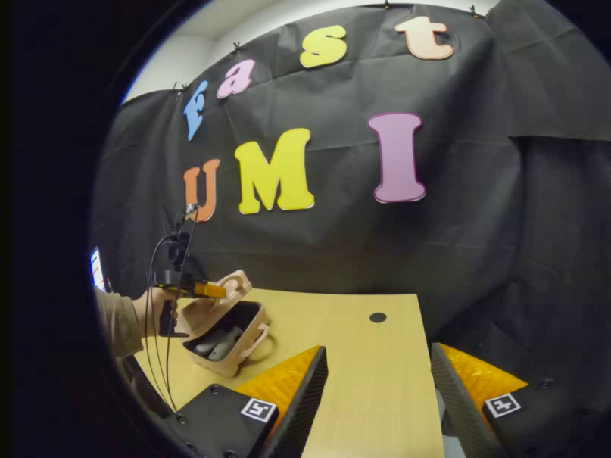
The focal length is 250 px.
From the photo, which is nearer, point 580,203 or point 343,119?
point 580,203

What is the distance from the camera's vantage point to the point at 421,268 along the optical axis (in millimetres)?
721

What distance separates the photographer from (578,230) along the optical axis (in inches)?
11.75

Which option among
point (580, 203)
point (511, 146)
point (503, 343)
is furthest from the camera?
point (503, 343)

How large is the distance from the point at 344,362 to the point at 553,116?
3.217ft

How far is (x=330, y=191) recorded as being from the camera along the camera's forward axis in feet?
2.48

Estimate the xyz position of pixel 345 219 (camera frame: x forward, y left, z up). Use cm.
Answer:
(75.0, -12.8, 3.3)

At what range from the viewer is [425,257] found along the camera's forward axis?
2.314 ft

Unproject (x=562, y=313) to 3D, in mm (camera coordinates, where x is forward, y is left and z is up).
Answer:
(329, -713, -285)

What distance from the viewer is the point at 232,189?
96.7 cm

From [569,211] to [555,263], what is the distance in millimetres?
194

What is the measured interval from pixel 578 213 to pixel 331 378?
2.712 feet

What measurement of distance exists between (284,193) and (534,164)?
2.863 feet

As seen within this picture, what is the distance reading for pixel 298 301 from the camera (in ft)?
2.85

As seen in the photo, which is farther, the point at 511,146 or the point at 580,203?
the point at 511,146

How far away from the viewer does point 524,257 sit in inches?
21.21

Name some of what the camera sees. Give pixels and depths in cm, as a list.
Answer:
- small pink suitcase (224, 336): 68.8 cm
- wooden table (361, 390): 41.1 cm

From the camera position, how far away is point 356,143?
0.69m
